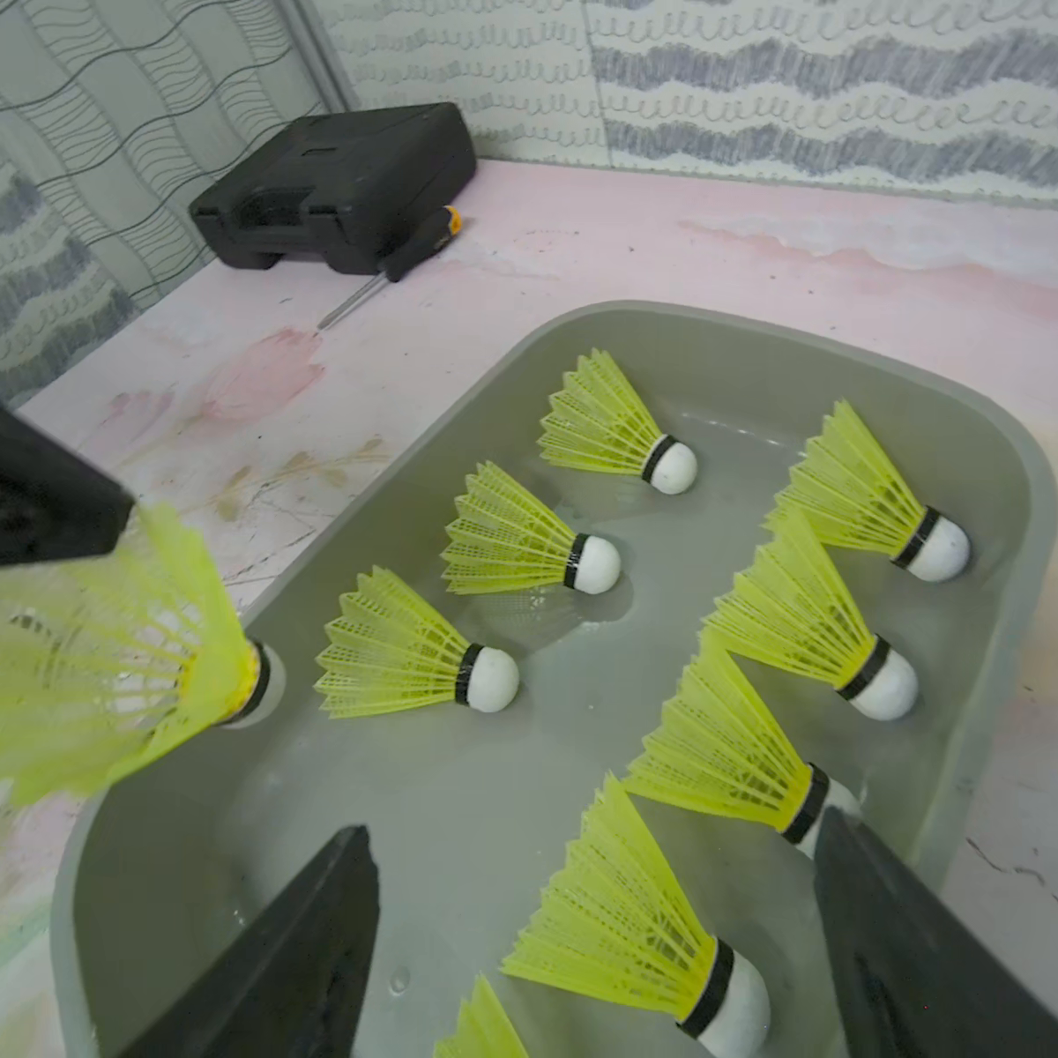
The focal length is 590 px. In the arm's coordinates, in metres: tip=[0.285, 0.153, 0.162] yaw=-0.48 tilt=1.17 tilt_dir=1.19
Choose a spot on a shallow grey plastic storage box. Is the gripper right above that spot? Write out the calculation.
Shallow grey plastic storage box: at (466, 787)
Where the gripper would land: (668, 944)
Offset right in the picture ≈ -0.087 m
Offset up in the picture ≈ 0.057 m
Picture right, in the arm's axes = (cos(yaw), sin(yaw)) = (cos(-0.48), sin(-0.48)) = (0.887, -0.462)
Picture up, in the arm's axes = (-sin(yaw), cos(yaw)) = (0.462, 0.887)
Move = offset right * picture right + offset up * picture up = -0.087 * (0.887, -0.462) + 0.057 * (0.462, 0.887) = (-0.051, 0.091) m
Target = tip + move = (0.285, 0.153) + (-0.051, 0.091) = (0.234, 0.244) m
Length of the move = sqrt((-0.051)^2 + 0.091^2) = 0.104 m
Lined up (within 0.02 m)? 0.104 >= 0.02, so no
